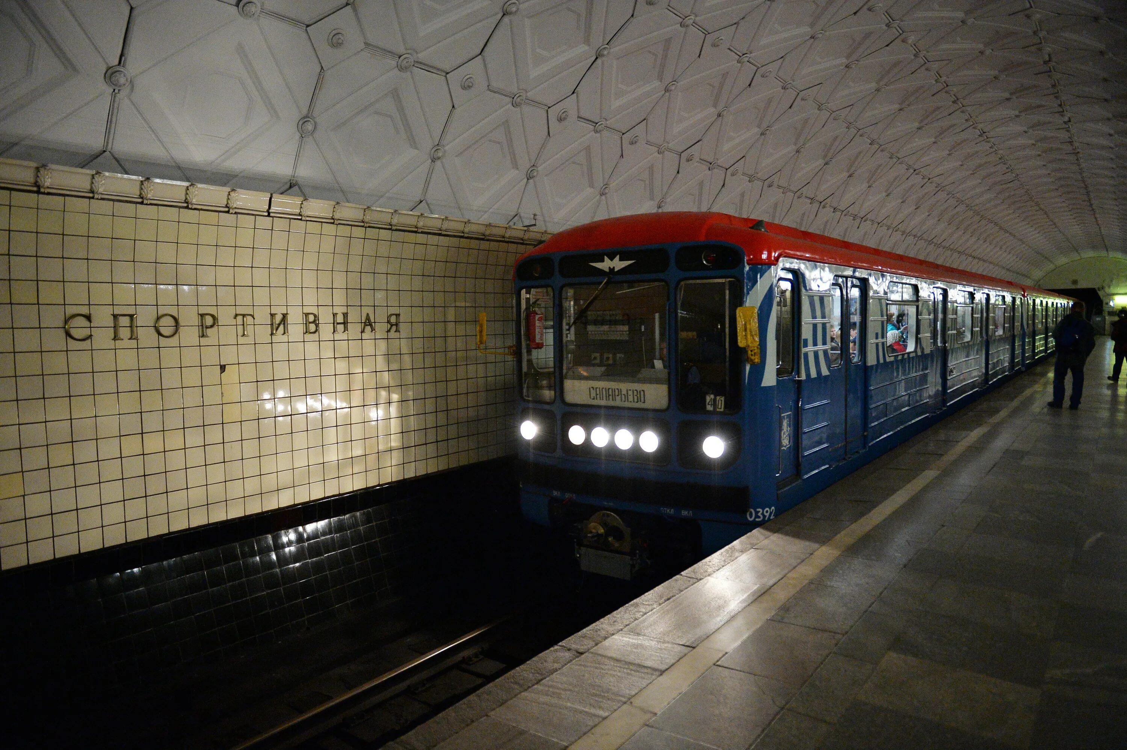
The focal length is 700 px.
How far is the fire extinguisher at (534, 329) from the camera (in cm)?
576.2
